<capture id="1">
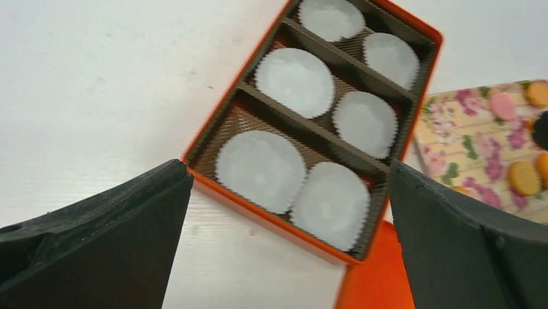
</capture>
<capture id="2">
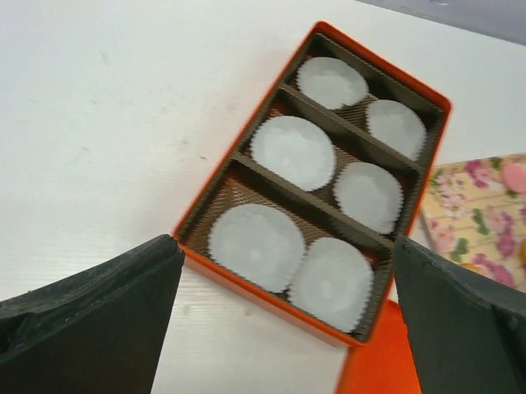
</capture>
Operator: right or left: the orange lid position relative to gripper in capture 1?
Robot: right
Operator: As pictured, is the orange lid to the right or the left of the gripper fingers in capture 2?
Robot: right
